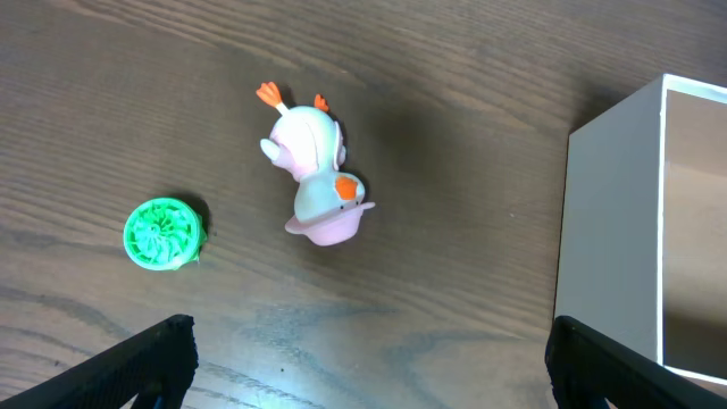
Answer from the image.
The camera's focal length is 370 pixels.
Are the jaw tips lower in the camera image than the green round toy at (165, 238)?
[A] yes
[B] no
A
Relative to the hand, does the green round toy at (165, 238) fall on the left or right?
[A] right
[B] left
B
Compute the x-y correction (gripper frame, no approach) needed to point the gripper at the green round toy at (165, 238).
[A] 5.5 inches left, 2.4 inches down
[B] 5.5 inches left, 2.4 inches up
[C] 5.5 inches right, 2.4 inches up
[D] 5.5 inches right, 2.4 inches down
A
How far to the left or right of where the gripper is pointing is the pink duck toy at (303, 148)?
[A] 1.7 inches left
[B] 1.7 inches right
A
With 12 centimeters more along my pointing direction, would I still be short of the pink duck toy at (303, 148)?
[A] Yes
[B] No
A
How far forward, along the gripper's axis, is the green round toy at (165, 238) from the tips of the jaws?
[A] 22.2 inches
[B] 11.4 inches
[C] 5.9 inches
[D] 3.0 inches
C
